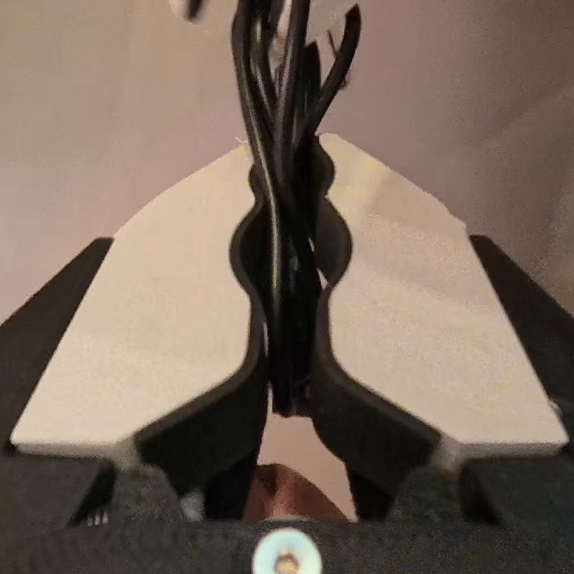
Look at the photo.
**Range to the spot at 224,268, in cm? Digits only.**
8.8

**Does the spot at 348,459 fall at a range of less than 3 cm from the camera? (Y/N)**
N

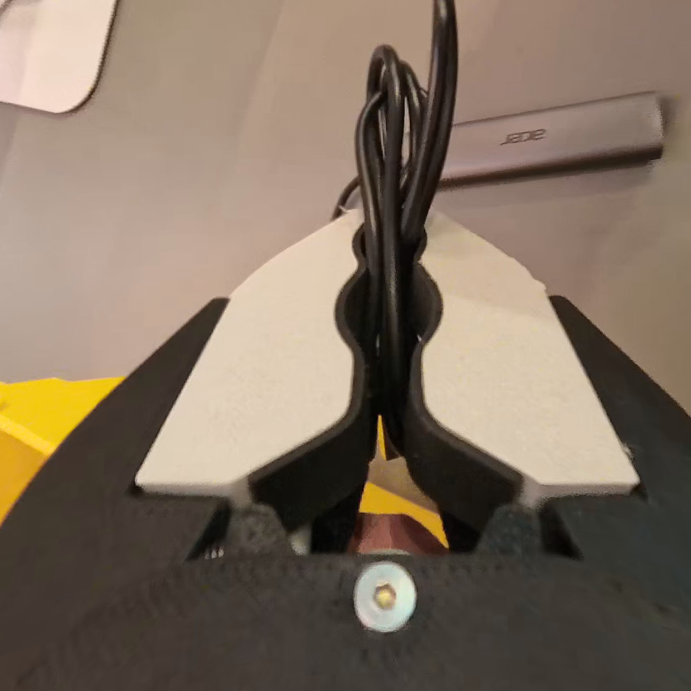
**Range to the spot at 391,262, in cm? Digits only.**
10.0

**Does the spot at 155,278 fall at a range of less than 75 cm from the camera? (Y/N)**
Y

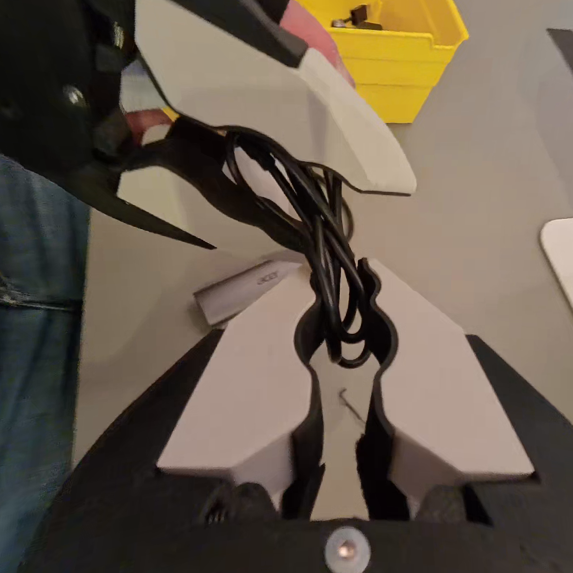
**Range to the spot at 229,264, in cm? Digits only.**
31.7

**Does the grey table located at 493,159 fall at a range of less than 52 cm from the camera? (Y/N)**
Y

